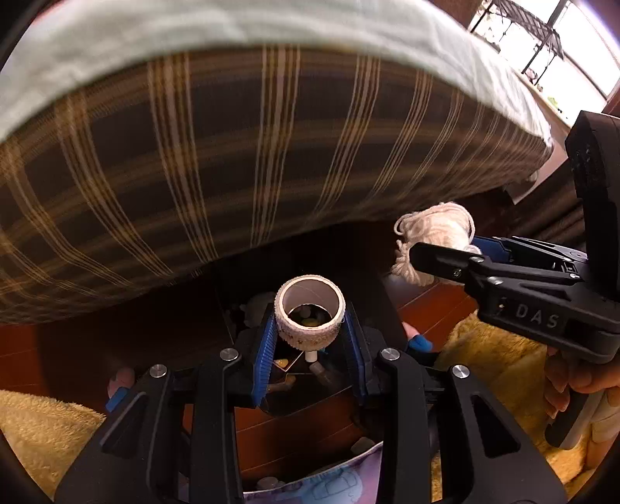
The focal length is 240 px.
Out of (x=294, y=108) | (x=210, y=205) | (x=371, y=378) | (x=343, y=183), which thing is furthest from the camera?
(x=343, y=183)

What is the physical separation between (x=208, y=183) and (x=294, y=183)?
0.05 meters

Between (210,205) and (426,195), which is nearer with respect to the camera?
(210,205)

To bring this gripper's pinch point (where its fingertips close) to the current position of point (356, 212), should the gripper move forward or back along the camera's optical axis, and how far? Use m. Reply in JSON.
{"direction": "forward", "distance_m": 0.091}

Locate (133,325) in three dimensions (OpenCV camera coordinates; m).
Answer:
(-0.350, 0.150, 0.360)

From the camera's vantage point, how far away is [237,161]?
0.11 meters

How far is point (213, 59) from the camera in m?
0.06

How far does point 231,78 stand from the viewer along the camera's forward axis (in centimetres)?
7.4

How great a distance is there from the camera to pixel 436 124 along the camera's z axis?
0.15 m

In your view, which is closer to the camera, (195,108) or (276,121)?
(195,108)

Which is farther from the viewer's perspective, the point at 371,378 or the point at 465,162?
the point at 465,162

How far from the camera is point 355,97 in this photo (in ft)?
0.35

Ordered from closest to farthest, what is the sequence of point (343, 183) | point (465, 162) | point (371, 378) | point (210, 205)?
point (371, 378) → point (210, 205) → point (343, 183) → point (465, 162)

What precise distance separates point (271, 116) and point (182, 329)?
424 mm

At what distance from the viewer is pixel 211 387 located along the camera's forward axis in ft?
0.19

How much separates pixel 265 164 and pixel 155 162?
0.06 m

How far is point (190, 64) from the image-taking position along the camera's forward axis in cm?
6.2

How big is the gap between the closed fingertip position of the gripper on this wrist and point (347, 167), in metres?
0.10

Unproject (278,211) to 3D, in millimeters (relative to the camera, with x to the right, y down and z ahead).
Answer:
(-23, -27, 165)

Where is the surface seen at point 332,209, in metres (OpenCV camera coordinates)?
(0.018, -0.033, 0.195)

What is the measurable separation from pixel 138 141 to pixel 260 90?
0.06 m

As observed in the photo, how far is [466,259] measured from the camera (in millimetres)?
101

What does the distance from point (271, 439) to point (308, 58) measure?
0.59 metres

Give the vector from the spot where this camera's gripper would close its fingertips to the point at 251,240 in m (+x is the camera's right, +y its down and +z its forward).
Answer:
(-0.047, -0.043, 0.056)

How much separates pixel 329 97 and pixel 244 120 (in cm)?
4.3

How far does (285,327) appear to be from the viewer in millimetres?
99

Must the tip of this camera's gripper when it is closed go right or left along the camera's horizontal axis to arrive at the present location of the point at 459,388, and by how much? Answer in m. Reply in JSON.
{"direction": "right", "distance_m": 0.046}
